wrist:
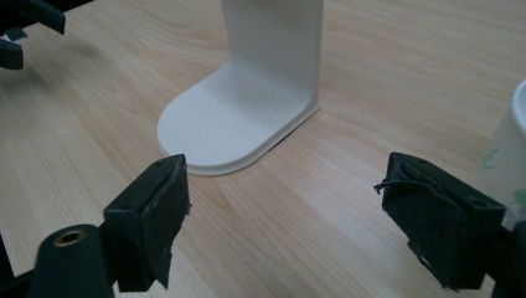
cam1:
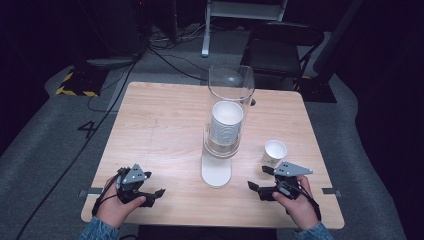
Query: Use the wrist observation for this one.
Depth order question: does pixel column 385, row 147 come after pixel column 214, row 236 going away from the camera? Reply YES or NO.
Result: YES
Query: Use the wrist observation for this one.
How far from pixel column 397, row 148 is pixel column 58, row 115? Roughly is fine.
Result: The distance is about 31 cm.
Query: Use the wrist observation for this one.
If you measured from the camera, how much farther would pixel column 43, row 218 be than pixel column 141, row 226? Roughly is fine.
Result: 13 cm behind.
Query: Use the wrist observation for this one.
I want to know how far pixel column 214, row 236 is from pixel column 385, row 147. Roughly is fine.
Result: 14 cm
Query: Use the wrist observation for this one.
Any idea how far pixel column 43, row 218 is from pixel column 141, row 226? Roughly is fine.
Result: It comes to 18 cm.
